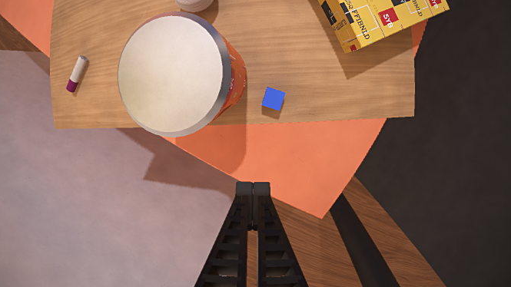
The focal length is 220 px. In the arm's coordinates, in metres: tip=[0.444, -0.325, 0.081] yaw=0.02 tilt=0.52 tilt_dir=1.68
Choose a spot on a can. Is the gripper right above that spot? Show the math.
Can: at (178, 74)
Spot straight below the gripper: (259, 133)
Gap right in the image ~ -0.042 m
Gap up in the image ~ 0.057 m
Image right, in the arm's axes = (cos(yaw), sin(yaw)) = (cos(0.02), sin(0.02)) = (1.000, 0.020)
Image up, in the arm's axes = (-sin(yaw), cos(yaw)) = (-0.020, 1.000)
Move = gap right * image right + gap up * image up = -0.042 * (1.000, 0.020) + 0.057 * (-0.020, 1.000) = (-0.043, 0.056) m
Goal = tip + move = (0.444, -0.325) + (-0.043, 0.056) = (0.401, -0.269) m
Distance to move = sqrt((-0.043)**2 + 0.056**2) = 0.071 m
Lined up (within 0.02 m)? 0.071 >= 0.02, so no
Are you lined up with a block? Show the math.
Block: at (273, 98)
Spot straight below the gripper: (259, 133)
Gap right in the image ~ 0.013 m
Gap up in the image ~ 0.038 m
Image right, in the arm's axes = (cos(yaw), sin(yaw)) = (cos(0.02), sin(0.02)) = (1.000, 0.020)
Image up, in the arm's axes = (-sin(yaw), cos(yaw)) = (-0.020, 1.000)
Move = gap right * image right + gap up * image up = 0.013 * (1.000, 0.020) + 0.038 * (-0.020, 1.000) = (0.012, 0.038) m
Goal = tip + move = (0.444, -0.325) + (0.012, 0.038) = (0.456, -0.287) m
Distance to move = sqrt(0.012**2 + 0.038**2) = 0.040 m
Lined up (within 0.02 m)? 0.040 >= 0.02, so no
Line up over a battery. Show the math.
Battery: at (77, 74)
Spot straight below the gripper: (259, 133)
Gap right in the image ~ -0.233 m
Gap up in the image ~ 0.071 m
Image right, in the arm's axes = (cos(yaw), sin(yaw)) = (cos(0.02), sin(0.02)) = (1.000, 0.020)
Image up, in the arm's axes = (-sin(yaw), cos(yaw)) = (-0.020, 1.000)
Move = gap right * image right + gap up * image up = -0.233 * (1.000, 0.020) + 0.071 * (-0.020, 1.000) = (-0.234, 0.066) m
Goal = tip + move = (0.444, -0.325) + (-0.234, 0.066) = (0.210, -0.259) m
Distance to move = sqrt((-0.234)**2 + 0.066**2) = 0.243 m
Lined up already (within 0.02 m)? 0.243 >= 0.02, so no
